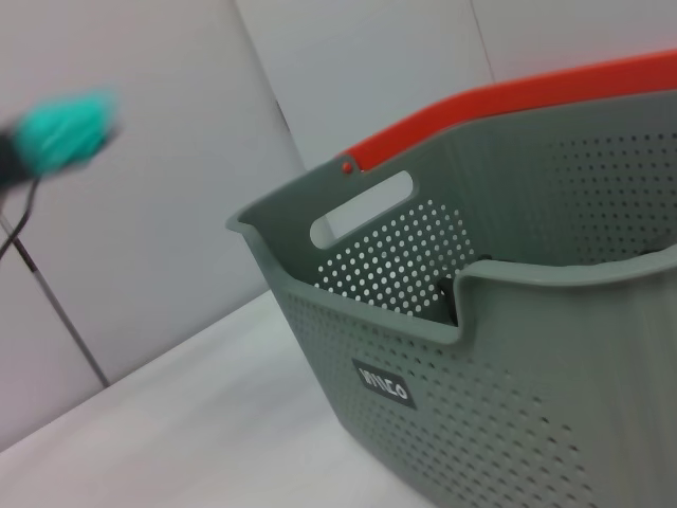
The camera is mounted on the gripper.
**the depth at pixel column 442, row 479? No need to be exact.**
roughly 37cm

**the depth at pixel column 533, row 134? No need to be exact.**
roughly 52cm

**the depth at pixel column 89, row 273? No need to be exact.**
roughly 81cm

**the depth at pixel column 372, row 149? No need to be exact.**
roughly 55cm

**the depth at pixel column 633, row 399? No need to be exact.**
roughly 22cm

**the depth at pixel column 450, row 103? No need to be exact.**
roughly 56cm

